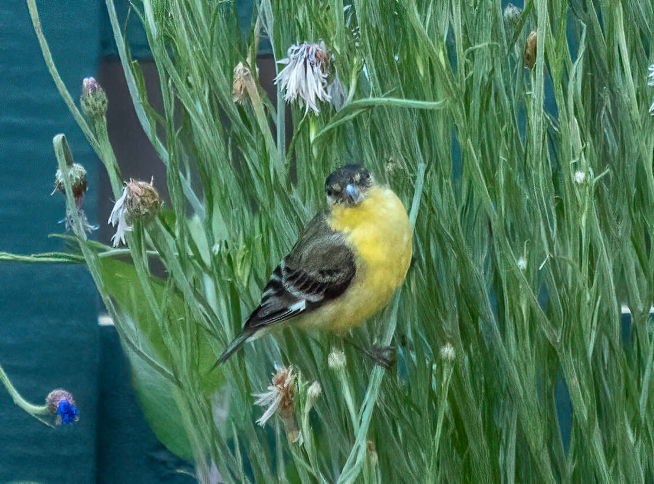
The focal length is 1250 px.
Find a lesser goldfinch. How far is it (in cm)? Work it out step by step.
Pixel: (337, 261)
Edges: (220, 363), (396, 196)
Size in pixels = sqrt((396 - 220)^2 + (363 - 196)^2) = 243 px
Physical size: about 8.9 cm
Distance = focal length * physical size / size in pixels = 1250 * 8.9 / 243 = 45.8 cm
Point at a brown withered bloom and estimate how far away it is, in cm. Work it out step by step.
Pixel: (281, 401)
Edges: (278, 368), (289, 441)
Size in pixels = sqrt((289 - 278)^2 + (441 - 368)^2) = 74 px
Physical size: about 2.5 cm
Distance = focal length * physical size / size in pixels = 1250 * 2.5 / 74 = 42.2 cm
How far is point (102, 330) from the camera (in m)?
0.604
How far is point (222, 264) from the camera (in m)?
0.471
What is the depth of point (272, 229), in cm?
47.0
